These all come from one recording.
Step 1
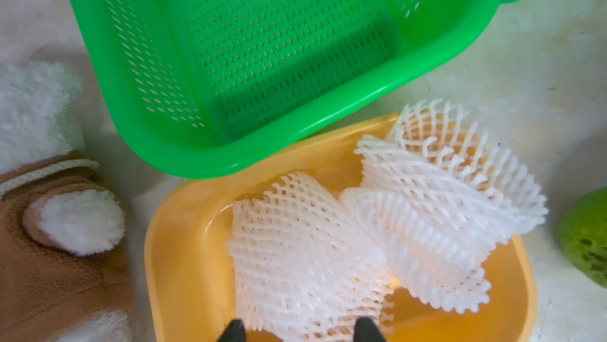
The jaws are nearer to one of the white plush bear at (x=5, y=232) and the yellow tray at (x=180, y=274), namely the yellow tray.
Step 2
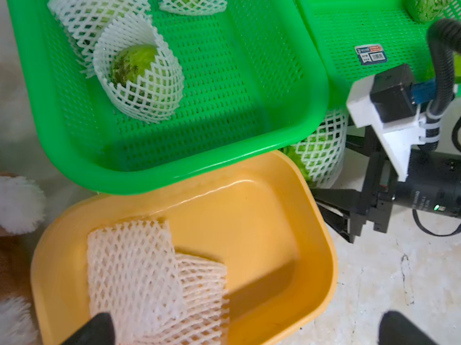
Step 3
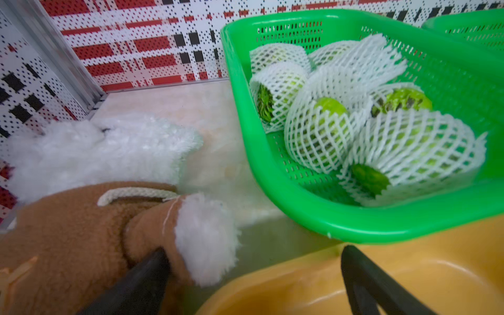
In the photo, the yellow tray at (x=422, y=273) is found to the right of the gripper.
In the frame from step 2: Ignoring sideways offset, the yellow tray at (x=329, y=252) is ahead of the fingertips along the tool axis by 144 millimeters.
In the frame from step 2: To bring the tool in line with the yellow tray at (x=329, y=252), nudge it right.
